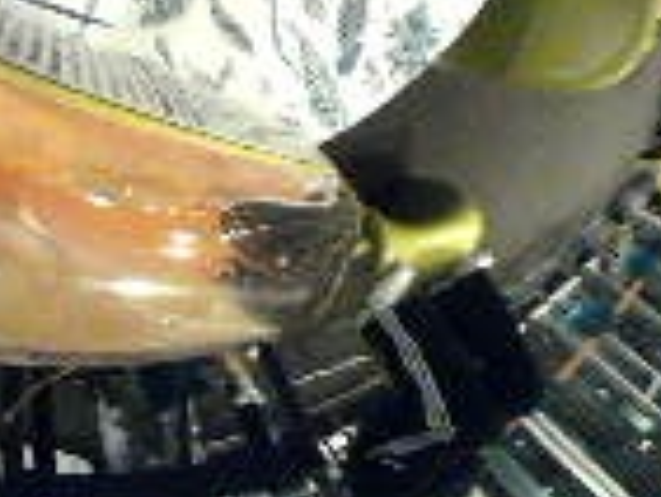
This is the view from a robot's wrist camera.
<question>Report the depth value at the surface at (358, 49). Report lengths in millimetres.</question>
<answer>281 mm</answer>
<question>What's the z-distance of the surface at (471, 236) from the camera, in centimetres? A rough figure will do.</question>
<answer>142 cm</answer>
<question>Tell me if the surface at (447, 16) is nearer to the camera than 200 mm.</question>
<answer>no</answer>
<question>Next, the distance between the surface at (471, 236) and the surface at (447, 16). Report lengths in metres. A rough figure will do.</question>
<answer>1.22 m</answer>
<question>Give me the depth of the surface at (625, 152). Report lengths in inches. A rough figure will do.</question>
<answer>133 in</answer>
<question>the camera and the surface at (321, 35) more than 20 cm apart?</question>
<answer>yes</answer>
